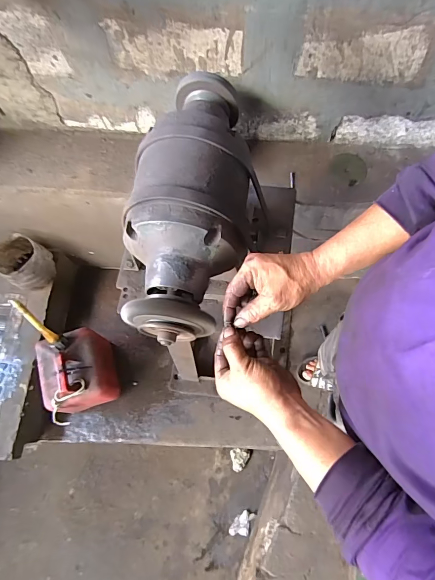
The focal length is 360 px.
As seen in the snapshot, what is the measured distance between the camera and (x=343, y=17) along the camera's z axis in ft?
2.392

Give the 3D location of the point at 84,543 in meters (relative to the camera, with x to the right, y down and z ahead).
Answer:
(-0.687, 1.323, 1.834)

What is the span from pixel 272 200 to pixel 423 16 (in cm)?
47.5

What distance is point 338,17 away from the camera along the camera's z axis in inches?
28.76

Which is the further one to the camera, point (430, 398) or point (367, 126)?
point (367, 126)

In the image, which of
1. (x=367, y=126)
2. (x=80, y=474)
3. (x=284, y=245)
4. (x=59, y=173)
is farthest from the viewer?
(x=80, y=474)

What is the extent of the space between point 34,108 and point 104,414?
38.62 inches

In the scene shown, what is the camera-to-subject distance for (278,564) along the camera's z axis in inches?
42.86

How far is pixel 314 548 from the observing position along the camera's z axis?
108.7 centimetres

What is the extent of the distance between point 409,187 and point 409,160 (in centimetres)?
73.9

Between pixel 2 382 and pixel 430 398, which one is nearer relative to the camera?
pixel 430 398

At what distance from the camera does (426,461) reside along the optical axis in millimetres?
255

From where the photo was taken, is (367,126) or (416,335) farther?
(367,126)

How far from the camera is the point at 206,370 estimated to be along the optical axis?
1281 mm

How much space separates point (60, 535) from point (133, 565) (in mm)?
416

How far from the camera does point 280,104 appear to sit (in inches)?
36.75

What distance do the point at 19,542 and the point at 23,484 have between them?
11.08 inches

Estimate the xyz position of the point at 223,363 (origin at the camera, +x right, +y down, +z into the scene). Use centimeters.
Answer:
(1.0, 9.5, 45.2)

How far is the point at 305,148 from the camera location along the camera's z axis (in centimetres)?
103.1

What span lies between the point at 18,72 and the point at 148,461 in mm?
1791

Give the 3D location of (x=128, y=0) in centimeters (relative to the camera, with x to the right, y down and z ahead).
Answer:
(-17.1, -56.9, 76.9)

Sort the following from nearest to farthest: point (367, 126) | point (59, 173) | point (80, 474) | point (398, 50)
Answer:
point (398, 50)
point (367, 126)
point (59, 173)
point (80, 474)

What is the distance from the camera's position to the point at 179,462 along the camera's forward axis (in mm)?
1949
